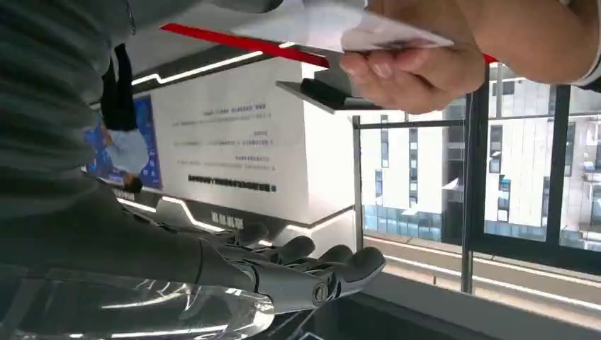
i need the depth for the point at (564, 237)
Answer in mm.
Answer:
roughly 2598mm
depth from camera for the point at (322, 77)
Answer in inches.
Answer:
roughly 48.2in
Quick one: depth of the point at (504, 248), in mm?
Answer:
roughly 2852mm
